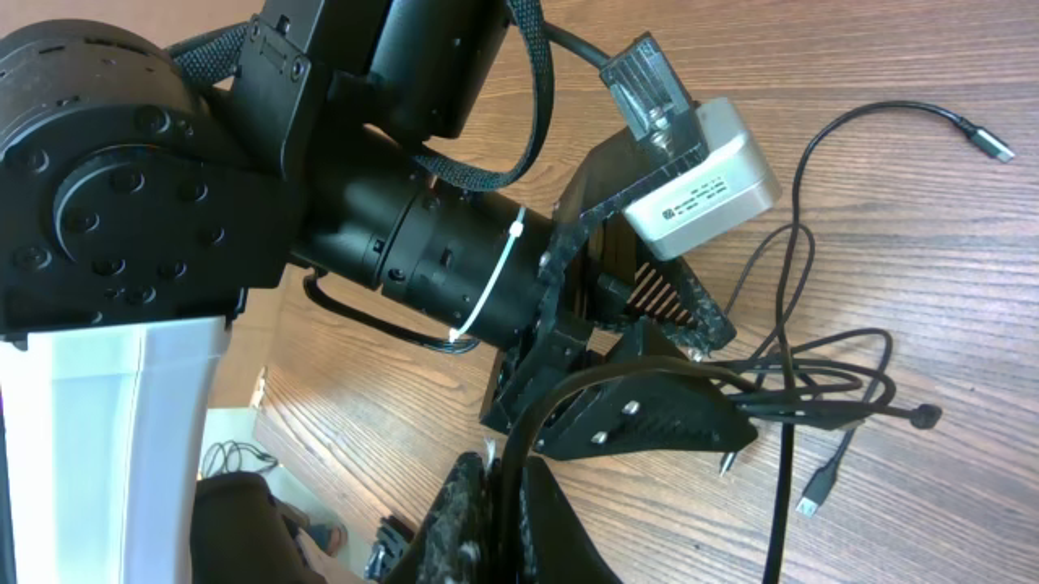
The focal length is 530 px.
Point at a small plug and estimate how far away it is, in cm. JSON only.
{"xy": [823, 479], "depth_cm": 40.5}
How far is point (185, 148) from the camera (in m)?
0.14
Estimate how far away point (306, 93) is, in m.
0.15
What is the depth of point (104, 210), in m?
0.13
